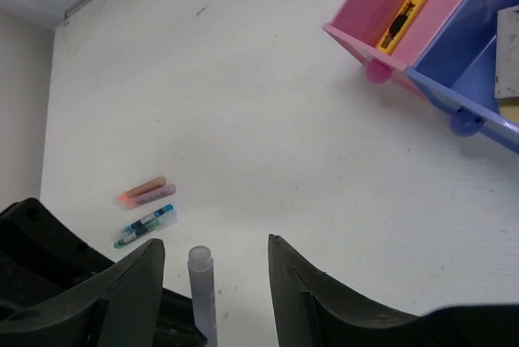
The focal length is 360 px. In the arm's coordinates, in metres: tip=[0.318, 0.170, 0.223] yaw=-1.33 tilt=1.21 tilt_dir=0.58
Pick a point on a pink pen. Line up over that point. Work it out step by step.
Pink pen: at (168, 189)
Going straight down, the gripper lands at: (385, 256)
Gap right in the image ≈ -0.260 m
Gap up in the image ≈ 0.097 m
Image right, in the arm's axes = (cos(yaw), sin(yaw)) = (cos(-1.33), sin(-1.33)) = (0.238, -0.971)
Image up, in the arm's axes = (-sin(yaw), cos(yaw)) = (0.971, 0.238)
Move = gap right · image right + gap up · image up = -0.260 · (0.238, -0.971) + 0.097 · (0.971, 0.238) = (0.032, 0.276) m
New position = tip + move = (0.318, 0.170) + (0.032, 0.276) = (0.350, 0.446) m
Length of the move = √(0.032² + 0.276²) = 0.278 m
Lined up before moving (within 0.02 m)? 0.278 ≥ 0.02, so no
